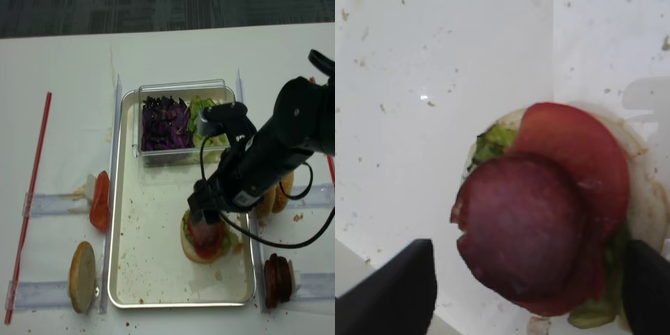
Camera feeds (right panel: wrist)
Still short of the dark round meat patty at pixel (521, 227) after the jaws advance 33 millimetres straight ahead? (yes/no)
No.
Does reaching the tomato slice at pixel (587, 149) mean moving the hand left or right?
right
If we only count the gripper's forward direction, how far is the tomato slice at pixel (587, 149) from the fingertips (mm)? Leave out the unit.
24
